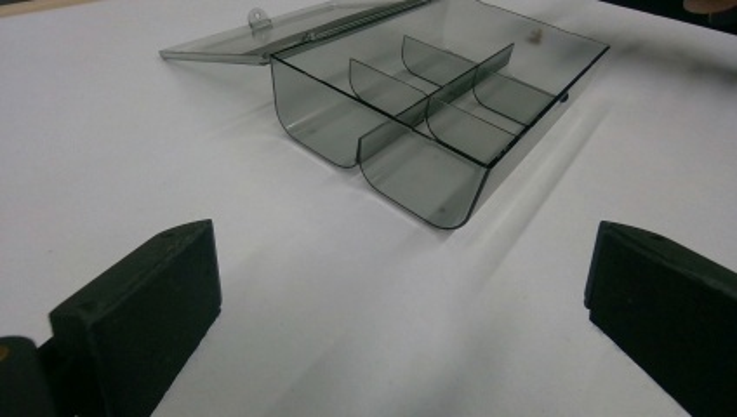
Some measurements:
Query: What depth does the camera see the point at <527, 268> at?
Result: About 6.7 inches
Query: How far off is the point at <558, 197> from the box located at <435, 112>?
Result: About 3.3 inches
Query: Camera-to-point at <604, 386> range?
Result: About 5.4 inches
